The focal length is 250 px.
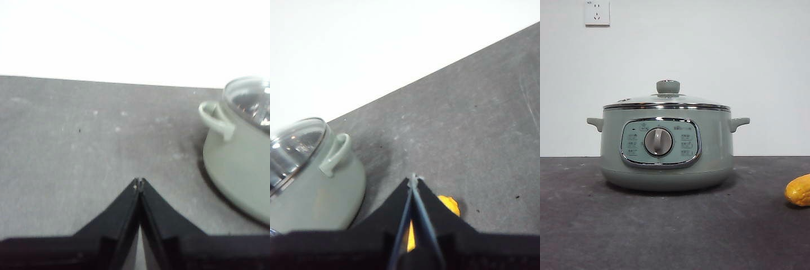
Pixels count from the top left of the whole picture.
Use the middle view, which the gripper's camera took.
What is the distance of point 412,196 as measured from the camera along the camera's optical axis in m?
0.108

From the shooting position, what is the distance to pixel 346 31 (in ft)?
2.304

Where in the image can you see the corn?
(449, 205)

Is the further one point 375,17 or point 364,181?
point 375,17

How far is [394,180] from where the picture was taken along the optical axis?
0.461 meters

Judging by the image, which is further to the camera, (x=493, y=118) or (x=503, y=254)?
(x=493, y=118)

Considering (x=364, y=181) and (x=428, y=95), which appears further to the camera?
(x=428, y=95)

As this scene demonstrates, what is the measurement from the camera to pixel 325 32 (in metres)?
0.704

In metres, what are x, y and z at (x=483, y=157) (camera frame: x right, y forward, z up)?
(0.125, 0.399, -0.035)

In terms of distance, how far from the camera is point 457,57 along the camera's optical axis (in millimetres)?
744

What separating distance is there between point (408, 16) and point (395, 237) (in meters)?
0.698

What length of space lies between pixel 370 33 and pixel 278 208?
53.1cm

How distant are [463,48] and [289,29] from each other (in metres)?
0.482

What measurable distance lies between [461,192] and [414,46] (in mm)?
494

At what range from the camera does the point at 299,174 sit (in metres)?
0.346

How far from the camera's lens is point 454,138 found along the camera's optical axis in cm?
47.2

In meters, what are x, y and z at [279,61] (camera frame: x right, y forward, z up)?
(-0.361, 0.748, 0.212)

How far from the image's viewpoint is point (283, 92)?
0.801 meters
